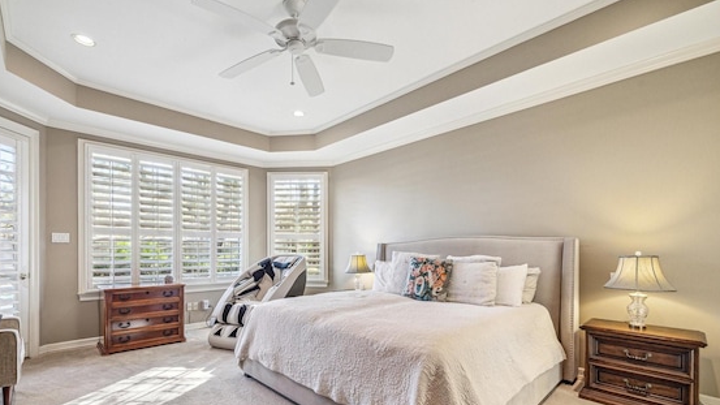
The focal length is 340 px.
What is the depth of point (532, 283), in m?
3.08
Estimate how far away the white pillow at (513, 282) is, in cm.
297.9
